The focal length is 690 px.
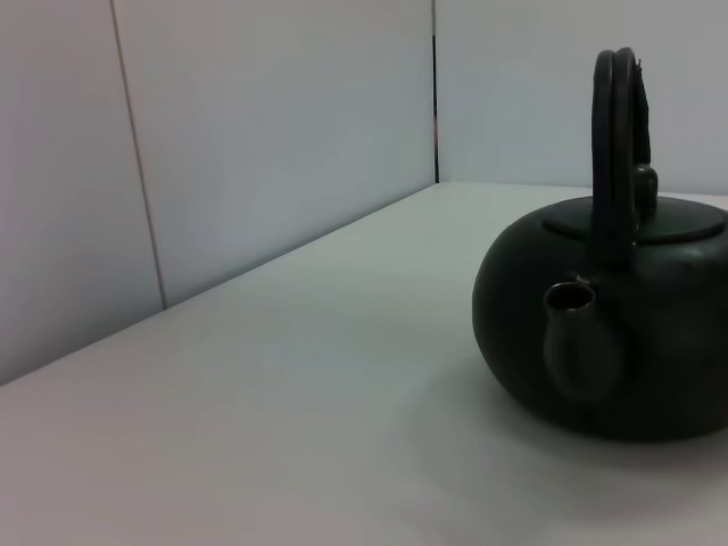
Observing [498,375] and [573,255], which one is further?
[498,375]

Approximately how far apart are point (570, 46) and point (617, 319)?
0.502 m

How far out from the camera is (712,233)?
272mm

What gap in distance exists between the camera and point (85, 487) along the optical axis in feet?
0.959

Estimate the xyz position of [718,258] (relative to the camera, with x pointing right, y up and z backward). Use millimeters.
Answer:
(136, 6, -262)

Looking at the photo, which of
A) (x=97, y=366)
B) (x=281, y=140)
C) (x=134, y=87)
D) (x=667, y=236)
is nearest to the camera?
(x=667, y=236)

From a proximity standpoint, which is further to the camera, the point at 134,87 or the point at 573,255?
the point at 134,87

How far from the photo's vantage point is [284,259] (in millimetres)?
565

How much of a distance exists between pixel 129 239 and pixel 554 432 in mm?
297

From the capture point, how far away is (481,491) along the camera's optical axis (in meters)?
0.269

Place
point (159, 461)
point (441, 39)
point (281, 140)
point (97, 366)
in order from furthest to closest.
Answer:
point (441, 39), point (281, 140), point (97, 366), point (159, 461)

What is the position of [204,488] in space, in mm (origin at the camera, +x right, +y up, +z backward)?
(-62, -87, -285)

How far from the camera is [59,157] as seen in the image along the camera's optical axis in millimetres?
409

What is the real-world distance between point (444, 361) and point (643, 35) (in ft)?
1.439

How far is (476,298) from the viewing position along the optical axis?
0.315 meters

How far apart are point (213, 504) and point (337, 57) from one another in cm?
44.0

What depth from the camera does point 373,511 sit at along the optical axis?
26.3 cm

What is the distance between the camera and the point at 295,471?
29.1cm

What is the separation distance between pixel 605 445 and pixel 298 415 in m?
0.138

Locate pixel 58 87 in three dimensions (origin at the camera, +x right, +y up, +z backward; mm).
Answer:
(-171, 108, -402)

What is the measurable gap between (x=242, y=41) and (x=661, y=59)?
1.274 feet

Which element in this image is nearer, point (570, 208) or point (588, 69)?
point (570, 208)

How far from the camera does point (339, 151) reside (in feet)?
2.084
